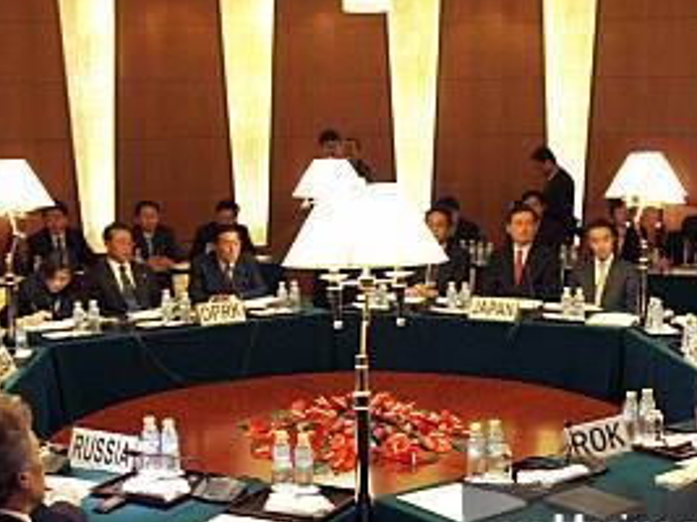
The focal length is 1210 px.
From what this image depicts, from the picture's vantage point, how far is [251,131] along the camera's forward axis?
11667 millimetres

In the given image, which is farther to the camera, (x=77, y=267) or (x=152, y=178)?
(x=152, y=178)

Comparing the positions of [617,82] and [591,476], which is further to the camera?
[617,82]

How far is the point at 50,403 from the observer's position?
19.6 ft

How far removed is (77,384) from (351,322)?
162cm

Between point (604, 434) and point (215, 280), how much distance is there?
3.99m

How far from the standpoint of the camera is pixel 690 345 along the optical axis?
18.2 ft

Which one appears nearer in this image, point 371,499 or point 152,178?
point 371,499

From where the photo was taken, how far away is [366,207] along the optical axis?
139 inches

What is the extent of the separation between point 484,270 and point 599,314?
43.3 inches

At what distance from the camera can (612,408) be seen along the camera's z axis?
5824 millimetres

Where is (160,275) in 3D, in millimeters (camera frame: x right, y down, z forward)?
(-1348, 106, 8687)

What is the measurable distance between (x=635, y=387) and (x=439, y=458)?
186cm

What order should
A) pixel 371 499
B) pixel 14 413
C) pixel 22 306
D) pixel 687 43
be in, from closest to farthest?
pixel 14 413 → pixel 371 499 → pixel 22 306 → pixel 687 43

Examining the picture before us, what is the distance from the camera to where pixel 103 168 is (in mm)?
11260

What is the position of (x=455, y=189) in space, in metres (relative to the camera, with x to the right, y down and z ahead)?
(1.01, -0.67, 11.64)

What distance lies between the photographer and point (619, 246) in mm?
8930

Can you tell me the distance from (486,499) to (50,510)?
1.26 metres

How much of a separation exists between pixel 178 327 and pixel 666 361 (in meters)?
2.58

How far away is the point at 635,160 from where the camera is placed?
6490 millimetres

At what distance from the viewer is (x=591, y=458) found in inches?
154

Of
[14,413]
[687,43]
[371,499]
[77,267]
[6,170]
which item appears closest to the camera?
[14,413]

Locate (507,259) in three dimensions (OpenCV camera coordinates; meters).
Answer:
(0.98, 0.00, 7.49)
